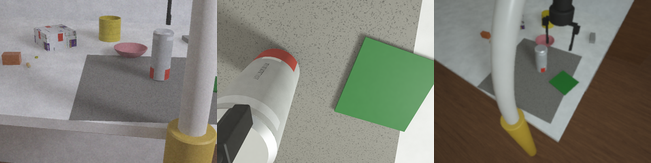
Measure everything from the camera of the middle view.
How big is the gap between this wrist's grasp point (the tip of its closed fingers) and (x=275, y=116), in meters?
0.053

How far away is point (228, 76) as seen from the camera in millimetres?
245

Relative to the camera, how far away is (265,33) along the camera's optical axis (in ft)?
0.736

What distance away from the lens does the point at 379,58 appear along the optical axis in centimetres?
23.2

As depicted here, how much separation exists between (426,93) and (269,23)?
20.3 centimetres

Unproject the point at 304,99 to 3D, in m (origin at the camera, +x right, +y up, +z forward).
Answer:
(-0.026, -0.023, 0.259)

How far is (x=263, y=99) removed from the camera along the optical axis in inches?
5.19

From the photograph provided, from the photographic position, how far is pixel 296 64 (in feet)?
0.742

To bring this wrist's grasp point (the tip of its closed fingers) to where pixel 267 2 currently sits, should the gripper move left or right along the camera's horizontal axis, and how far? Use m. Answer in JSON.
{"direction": "left", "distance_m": 0.070}

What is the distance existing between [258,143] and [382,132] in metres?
0.204

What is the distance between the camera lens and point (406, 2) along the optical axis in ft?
0.694

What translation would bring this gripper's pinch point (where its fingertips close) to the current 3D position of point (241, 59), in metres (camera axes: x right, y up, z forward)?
(-0.108, 0.042, 0.137)

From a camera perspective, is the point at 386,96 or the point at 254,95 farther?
the point at 386,96

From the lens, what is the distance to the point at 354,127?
0.909 feet

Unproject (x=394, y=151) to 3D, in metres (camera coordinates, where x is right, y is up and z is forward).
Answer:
(0.100, -0.101, 0.295)

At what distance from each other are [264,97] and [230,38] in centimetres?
12.6

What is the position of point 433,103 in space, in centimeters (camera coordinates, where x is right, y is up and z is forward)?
(14.0, -2.8, 26.2)

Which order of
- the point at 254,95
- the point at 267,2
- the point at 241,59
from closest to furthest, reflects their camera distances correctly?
1. the point at 254,95
2. the point at 267,2
3. the point at 241,59

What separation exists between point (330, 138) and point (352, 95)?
0.249ft

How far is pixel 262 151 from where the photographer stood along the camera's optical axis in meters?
0.119

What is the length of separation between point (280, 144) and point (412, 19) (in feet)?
0.764

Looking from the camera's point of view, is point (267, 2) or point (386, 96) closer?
point (267, 2)

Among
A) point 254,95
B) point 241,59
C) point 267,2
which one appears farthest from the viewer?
point 241,59

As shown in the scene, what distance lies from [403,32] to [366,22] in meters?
0.043

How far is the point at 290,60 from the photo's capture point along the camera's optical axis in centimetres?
21.6
